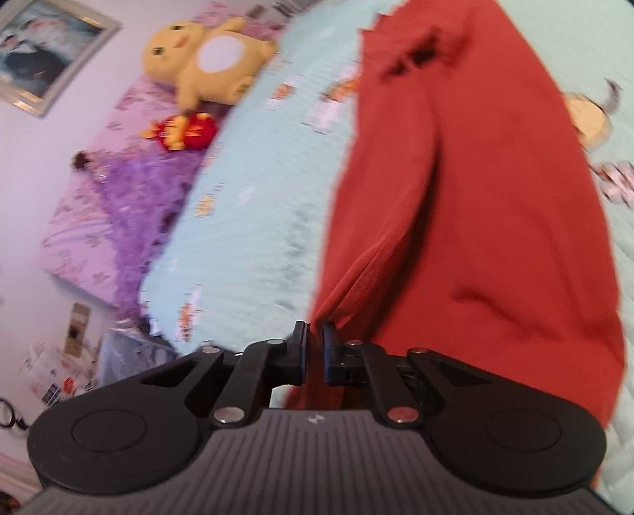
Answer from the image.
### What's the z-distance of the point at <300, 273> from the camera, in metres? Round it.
0.31 m

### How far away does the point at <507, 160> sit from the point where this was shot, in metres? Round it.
0.15 m

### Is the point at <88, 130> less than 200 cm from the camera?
yes

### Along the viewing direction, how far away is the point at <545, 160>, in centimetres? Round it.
14 cm

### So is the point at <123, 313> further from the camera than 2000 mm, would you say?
no

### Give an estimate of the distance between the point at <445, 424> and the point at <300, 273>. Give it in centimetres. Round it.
26 cm

